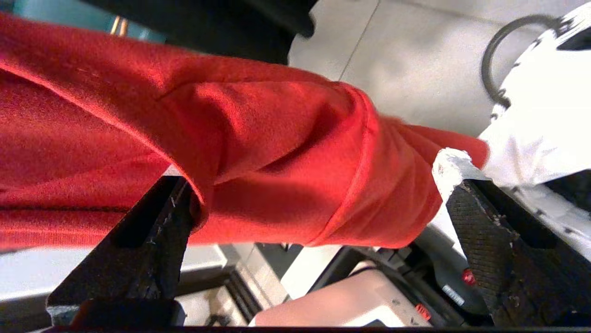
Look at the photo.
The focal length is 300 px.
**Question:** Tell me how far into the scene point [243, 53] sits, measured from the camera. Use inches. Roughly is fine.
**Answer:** 19 inches.

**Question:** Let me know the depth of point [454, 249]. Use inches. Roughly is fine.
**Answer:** 22 inches.

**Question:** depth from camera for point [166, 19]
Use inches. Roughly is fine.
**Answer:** 16 inches.

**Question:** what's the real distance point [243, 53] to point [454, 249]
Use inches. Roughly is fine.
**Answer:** 20 inches.

